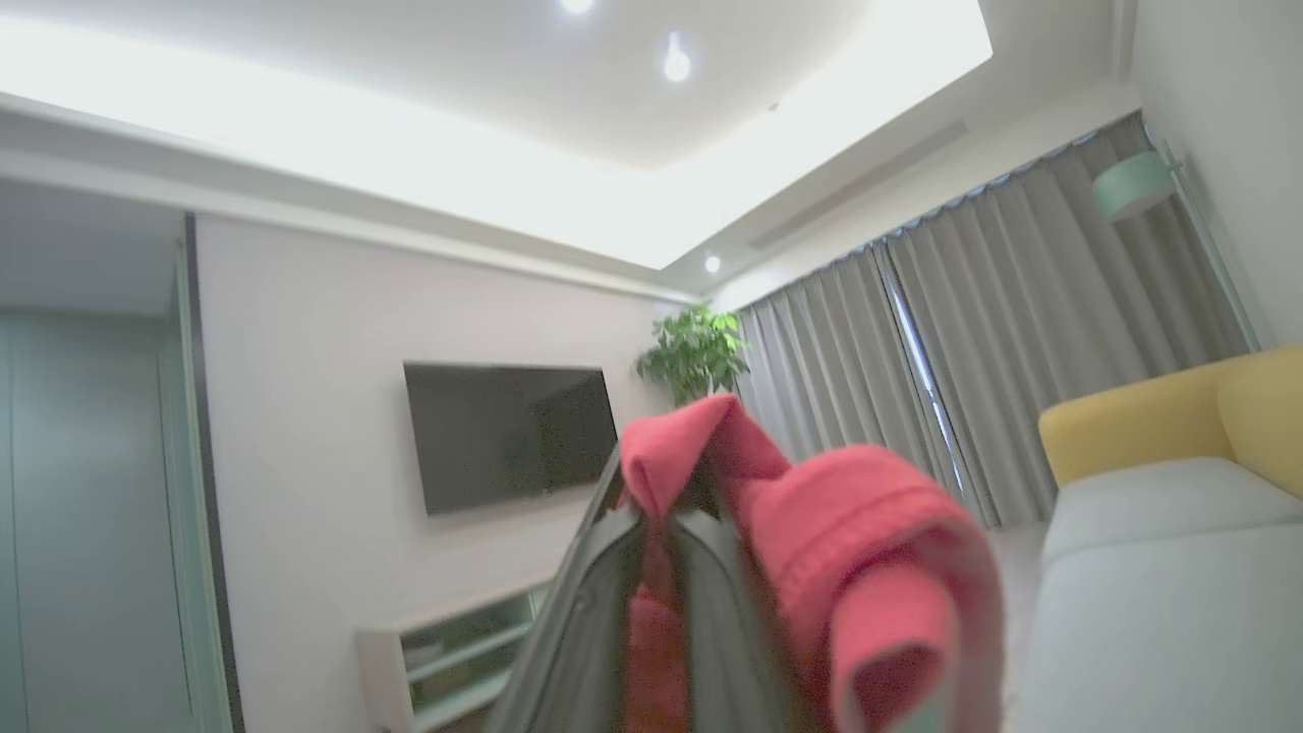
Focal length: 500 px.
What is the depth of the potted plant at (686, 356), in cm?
350.0
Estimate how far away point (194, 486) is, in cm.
170.3
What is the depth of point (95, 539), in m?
1.877
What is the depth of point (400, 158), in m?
2.389
